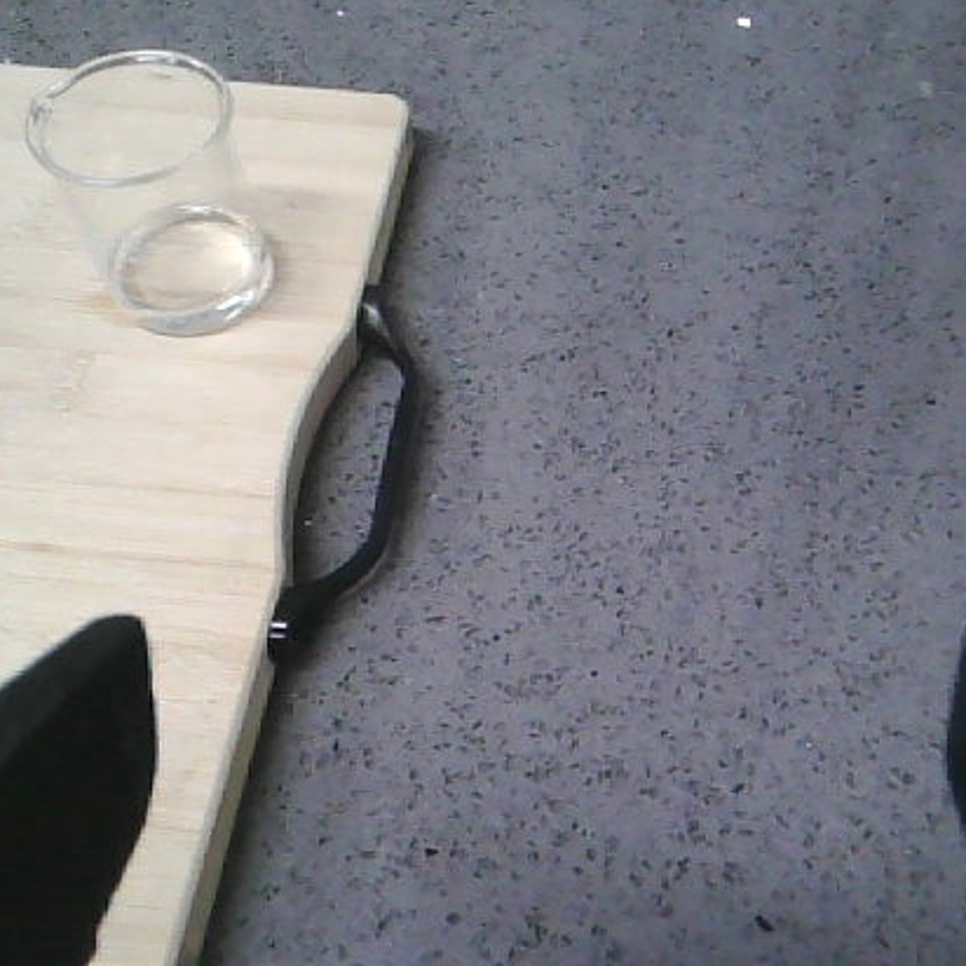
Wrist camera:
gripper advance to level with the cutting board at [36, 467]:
0.168 m
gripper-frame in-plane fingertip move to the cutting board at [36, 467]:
left by 0.132 m, down by 0.052 m
